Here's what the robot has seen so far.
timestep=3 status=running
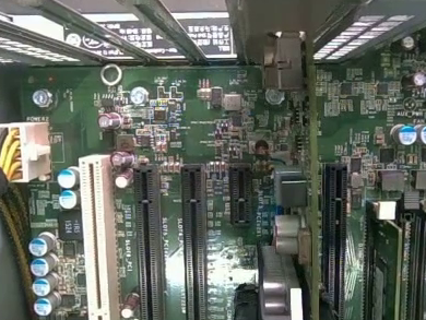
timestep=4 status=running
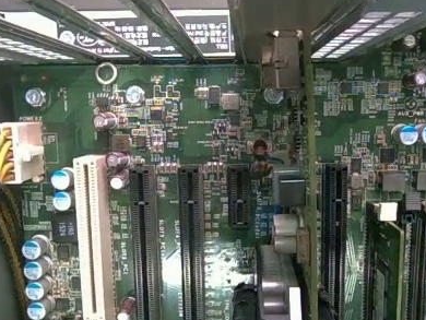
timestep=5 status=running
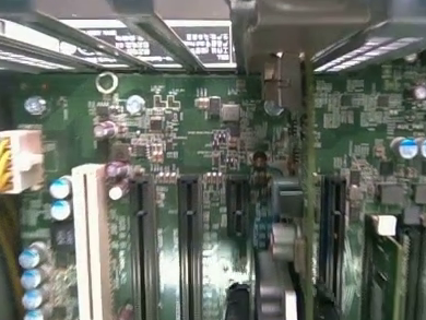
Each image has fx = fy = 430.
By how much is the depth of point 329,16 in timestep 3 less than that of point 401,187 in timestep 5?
7.9 centimeters.

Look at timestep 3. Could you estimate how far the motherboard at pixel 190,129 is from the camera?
18.9 centimeters.

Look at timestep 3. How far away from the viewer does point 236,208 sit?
18.7 centimeters.

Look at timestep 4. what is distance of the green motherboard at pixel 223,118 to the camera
18.4 centimeters.

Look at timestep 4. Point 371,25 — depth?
10.1 centimeters.

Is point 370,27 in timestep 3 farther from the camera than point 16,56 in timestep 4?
No.

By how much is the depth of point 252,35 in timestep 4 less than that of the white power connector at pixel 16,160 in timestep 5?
4.4 centimeters.

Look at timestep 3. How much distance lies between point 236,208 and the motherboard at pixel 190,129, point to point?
4.0 centimeters.

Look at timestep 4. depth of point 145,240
19.0 centimeters.

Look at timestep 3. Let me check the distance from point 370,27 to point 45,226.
16.1 centimeters.

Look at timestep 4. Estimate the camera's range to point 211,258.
19.0 centimeters.

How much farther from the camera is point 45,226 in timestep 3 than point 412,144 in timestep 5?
2.8 centimeters.

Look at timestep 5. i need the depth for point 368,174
18.2 centimeters.

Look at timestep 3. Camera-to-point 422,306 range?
18.7 centimeters.

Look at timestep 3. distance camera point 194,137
18.9 centimeters.

